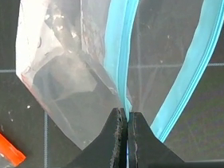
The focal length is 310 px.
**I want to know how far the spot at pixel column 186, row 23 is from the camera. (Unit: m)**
0.347 meters.

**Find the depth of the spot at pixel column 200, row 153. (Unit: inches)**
13.2 inches.

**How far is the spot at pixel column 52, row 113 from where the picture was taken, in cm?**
31.8 centimeters.

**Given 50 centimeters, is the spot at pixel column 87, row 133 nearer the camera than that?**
Yes.

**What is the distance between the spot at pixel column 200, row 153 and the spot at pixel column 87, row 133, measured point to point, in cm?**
12.6 centimeters.

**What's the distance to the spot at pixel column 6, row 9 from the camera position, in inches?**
14.4 inches.

